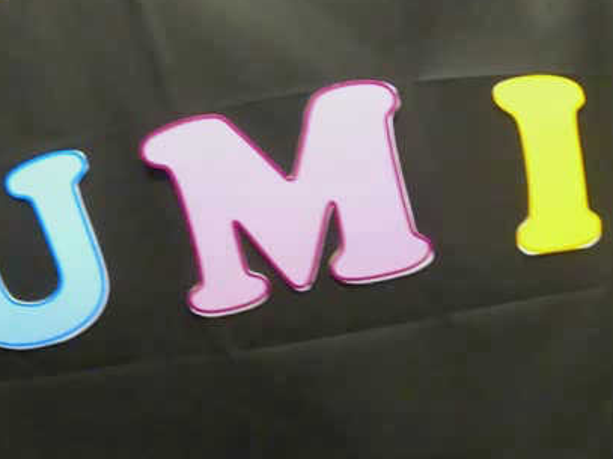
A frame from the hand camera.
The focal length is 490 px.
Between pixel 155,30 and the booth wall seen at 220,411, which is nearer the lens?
Pixel 155,30
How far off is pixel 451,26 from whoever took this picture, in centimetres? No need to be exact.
64 cm
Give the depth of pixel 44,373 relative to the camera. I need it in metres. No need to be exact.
0.65 m
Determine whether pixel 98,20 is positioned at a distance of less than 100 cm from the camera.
Yes
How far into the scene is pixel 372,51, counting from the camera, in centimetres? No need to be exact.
64 cm
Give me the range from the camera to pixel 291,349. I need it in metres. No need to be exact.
0.68 m
